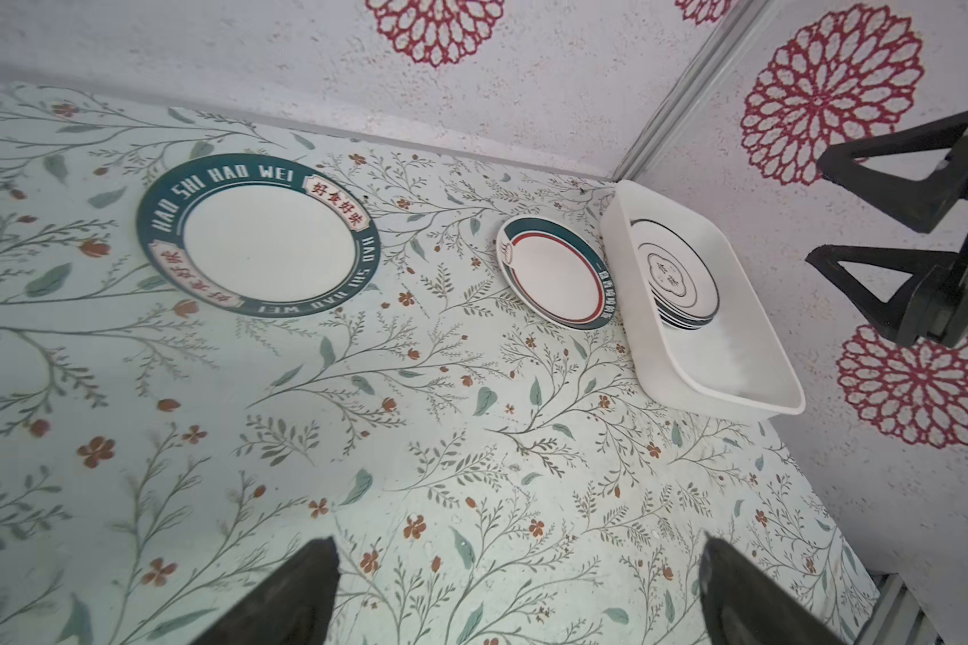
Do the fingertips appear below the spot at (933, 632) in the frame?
No.

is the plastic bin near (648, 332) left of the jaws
No.

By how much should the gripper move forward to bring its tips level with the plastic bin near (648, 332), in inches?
14 in more.

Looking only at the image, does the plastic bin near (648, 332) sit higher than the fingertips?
Yes.

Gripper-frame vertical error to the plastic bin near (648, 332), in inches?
It's 5 in down in the gripper's frame.

